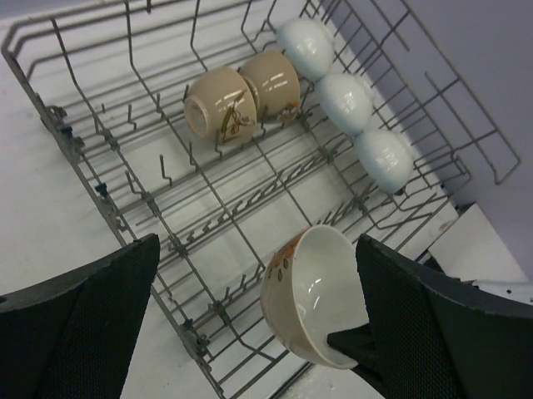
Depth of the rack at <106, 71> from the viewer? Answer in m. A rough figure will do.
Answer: Roughly 0.52m.
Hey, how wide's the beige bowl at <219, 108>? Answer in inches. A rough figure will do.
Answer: Looks like 4in.
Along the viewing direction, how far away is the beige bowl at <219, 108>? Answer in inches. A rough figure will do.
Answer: It's 17in away.
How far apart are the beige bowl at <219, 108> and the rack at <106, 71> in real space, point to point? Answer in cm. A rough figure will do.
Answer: Somewhere around 23cm.
